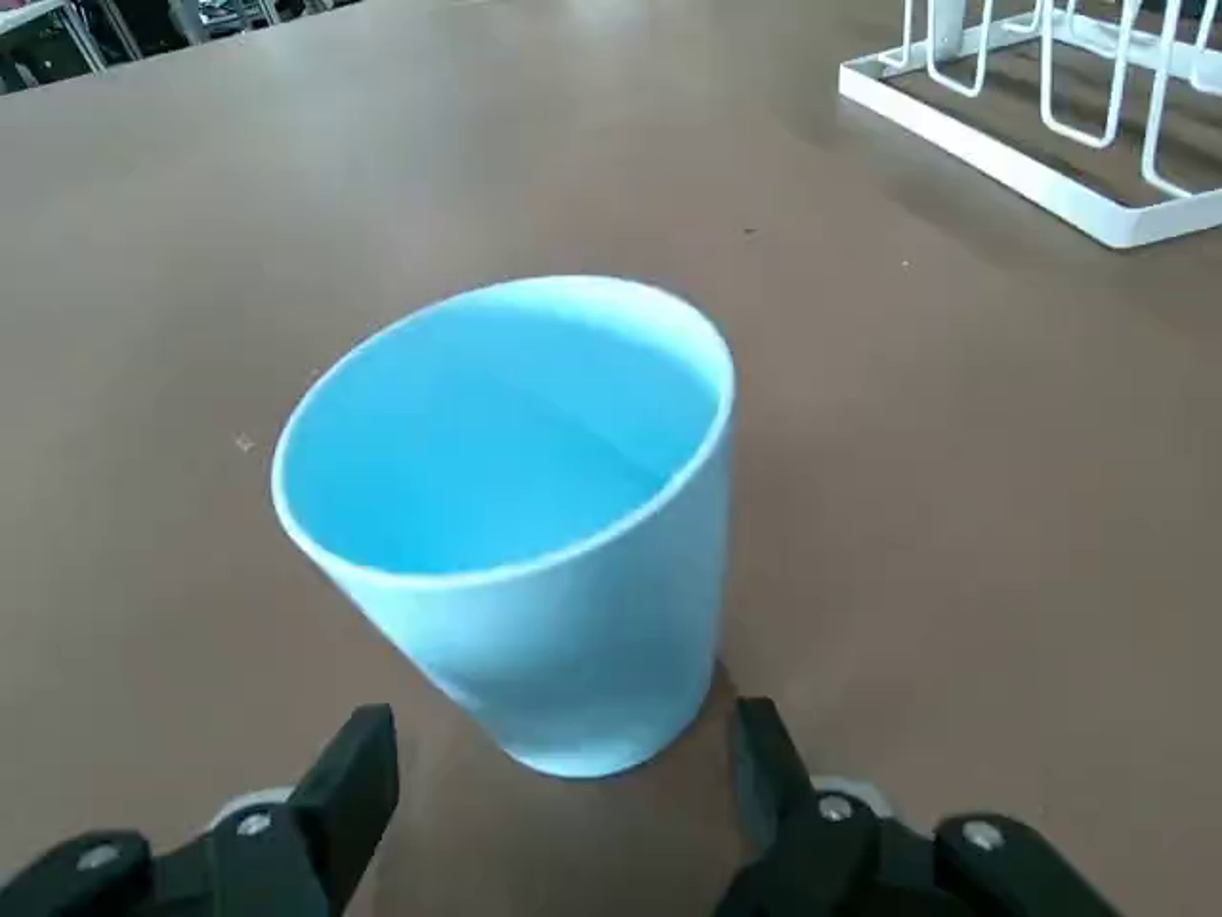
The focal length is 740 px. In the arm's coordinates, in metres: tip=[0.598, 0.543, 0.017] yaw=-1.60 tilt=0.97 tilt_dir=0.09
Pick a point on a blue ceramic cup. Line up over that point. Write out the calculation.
Blue ceramic cup: at (613, 633)
Where the gripper would land: (583, 746)
Offset right in the picture ≈ 0.016 m
Offset up in the picture ≈ -0.013 m (measured in the arm's xy plane; from this camera angle, the point appears above the landing spot)
Picture right, in the arm's axes = (cos(yaw), sin(yaw)) = (cos(-1.60), sin(-1.60)) = (-0.029, -1.000)
Picture up, in the arm's axes = (-sin(yaw), cos(yaw)) = (1.000, -0.029)
Move = offset right · picture right + offset up · picture up = 0.016 · (-0.029, -1.000) + (-0.013) · (1.000, -0.029) = (-0.013, -0.016) m
Target = tip + move = (0.598, 0.543) + (-0.013, -0.016) = (0.585, 0.527) m
Length of the move = √((-0.013)² + (-0.016)²) = 0.021 m
Already lined up (within 0.02 m)? 0.021 ≥ 0.02, so no
